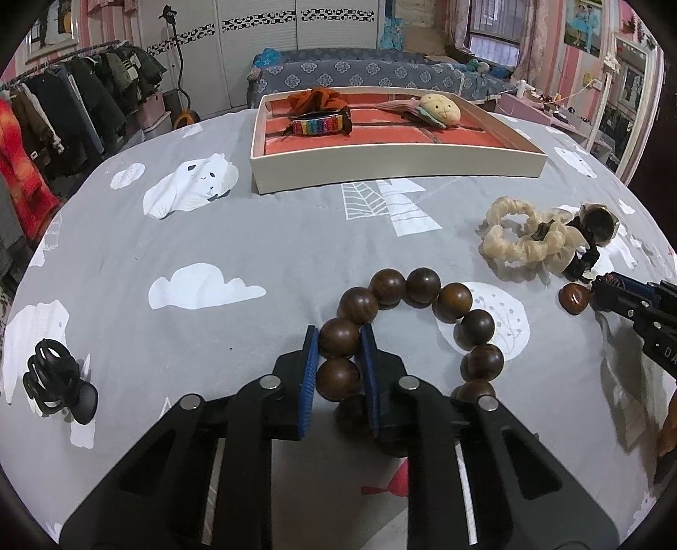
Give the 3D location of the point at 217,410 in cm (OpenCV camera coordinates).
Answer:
(-3.6, 4.2, 6.4)

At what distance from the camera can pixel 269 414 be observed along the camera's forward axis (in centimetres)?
6.4

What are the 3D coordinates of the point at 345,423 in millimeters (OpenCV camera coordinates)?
(3, 63, 93)

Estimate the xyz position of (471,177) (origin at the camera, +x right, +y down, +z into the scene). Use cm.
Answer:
(13.5, -9.3, 22.8)

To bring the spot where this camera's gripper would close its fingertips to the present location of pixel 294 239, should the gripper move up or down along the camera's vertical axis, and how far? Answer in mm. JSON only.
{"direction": "up", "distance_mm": 55}

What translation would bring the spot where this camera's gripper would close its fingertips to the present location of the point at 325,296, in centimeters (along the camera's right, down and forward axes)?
(-0.7, -2.0, 1.4)

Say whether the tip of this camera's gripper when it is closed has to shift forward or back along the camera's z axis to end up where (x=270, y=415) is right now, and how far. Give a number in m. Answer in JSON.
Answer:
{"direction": "back", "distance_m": 0.066}

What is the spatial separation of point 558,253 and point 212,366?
0.225 metres

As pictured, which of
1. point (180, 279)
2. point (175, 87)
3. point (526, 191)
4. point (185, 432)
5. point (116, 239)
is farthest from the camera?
point (175, 87)

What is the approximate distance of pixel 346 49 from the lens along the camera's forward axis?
2.265 meters

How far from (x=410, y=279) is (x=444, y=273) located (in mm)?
33

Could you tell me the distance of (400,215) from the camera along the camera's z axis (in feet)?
0.620

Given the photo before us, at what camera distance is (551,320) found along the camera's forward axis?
127mm

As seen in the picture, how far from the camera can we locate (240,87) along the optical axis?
2.525 metres

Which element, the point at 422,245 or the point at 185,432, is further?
the point at 422,245

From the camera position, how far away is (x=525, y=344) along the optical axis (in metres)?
0.119

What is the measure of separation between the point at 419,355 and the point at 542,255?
3.97 inches

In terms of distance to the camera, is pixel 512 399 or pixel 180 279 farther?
pixel 180 279

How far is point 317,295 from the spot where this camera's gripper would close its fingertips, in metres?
0.028

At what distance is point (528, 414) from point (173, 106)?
3.434 m

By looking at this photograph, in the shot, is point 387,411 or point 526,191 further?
point 526,191

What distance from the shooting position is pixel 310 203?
0.198 m

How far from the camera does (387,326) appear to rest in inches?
5.22

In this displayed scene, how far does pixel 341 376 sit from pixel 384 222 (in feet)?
0.383

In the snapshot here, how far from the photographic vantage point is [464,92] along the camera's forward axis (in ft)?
4.362

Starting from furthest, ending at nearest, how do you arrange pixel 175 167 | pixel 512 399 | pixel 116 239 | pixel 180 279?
pixel 175 167
pixel 116 239
pixel 180 279
pixel 512 399

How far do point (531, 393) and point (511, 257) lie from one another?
0.085 m
